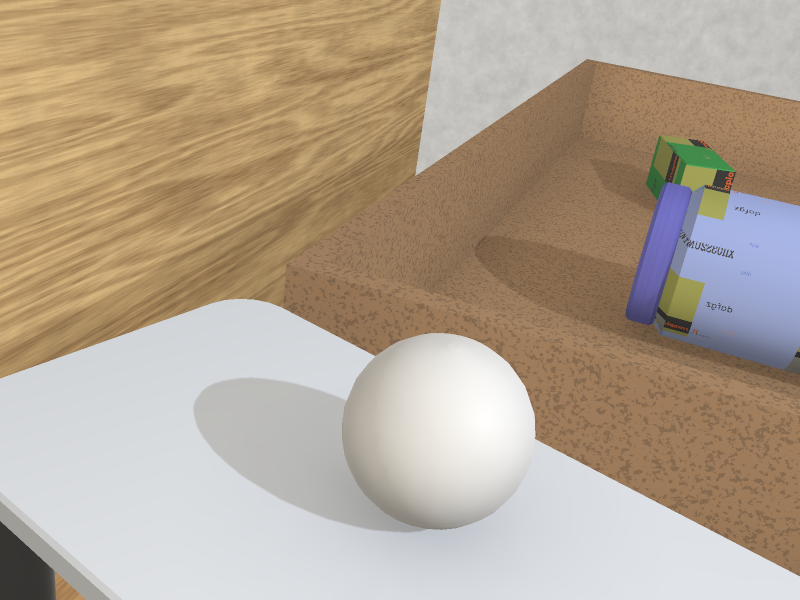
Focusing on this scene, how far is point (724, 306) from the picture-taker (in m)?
0.404

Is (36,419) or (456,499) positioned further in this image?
(36,419)

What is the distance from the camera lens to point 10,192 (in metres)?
0.444

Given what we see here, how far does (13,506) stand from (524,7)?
3.403 meters

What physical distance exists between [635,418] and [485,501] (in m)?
0.113

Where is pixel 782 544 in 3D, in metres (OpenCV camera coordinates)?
(0.121, 0.077, 0.268)

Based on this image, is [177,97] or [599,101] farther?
[599,101]

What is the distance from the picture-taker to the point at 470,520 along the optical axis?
0.584ft

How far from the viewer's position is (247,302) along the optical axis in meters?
0.277

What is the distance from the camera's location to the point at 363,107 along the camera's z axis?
85.7 centimetres

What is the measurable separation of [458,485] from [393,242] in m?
0.211

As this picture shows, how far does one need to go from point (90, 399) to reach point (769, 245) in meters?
0.314

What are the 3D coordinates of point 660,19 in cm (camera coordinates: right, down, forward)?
(102.8, -110.7, 334.3)

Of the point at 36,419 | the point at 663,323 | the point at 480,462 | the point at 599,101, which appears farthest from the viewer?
the point at 599,101

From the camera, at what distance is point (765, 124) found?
0.766 meters

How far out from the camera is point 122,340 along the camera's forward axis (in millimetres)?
246

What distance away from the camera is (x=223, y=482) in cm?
19.6

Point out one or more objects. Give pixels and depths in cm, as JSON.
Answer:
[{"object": "ball", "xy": [438, 431], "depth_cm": 16.7}]
